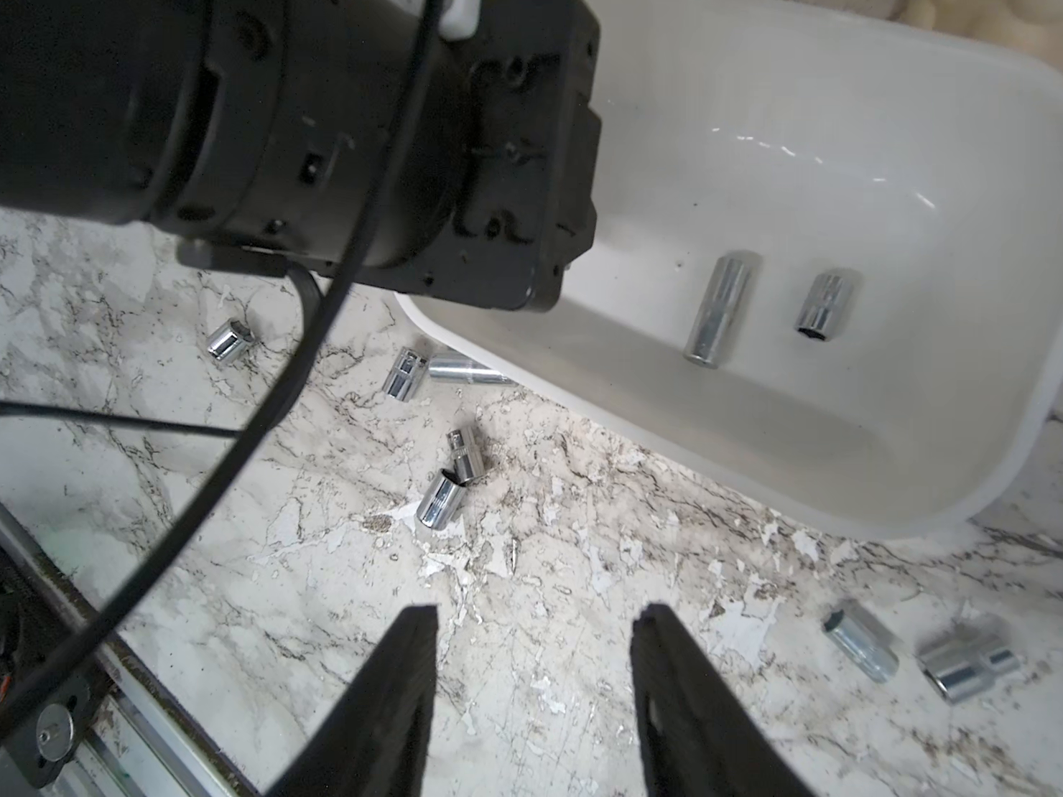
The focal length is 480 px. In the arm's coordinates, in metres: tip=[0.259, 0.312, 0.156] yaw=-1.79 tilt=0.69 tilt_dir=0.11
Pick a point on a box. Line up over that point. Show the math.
Box: pixel (1059, 307)
Where the gripper would land: (601, 532)
Error right in the image ≈ 0.150 m
Error up in the image ≈ 0.077 m
Image right, in the arm's axes = (cos(yaw), sin(yaw)) = (cos(-1.79), sin(-1.79)) = (-0.217, -0.976)
Image up, in the arm's axes = (-sin(yaw), cos(yaw)) = (0.976, -0.217)
Move = error right × image right + error up × image up = 0.150 × (-0.217, -0.976) + 0.077 × (0.976, -0.217) = (0.043, -0.163) m
Goal = tip + move = (0.259, 0.312) + (0.043, -0.163) = (0.302, 0.149) m
Distance to move = √(0.043² + (-0.163)²) = 0.169 m
Lined up already (within 0.02 m)? 0.169 ≥ 0.02, so no
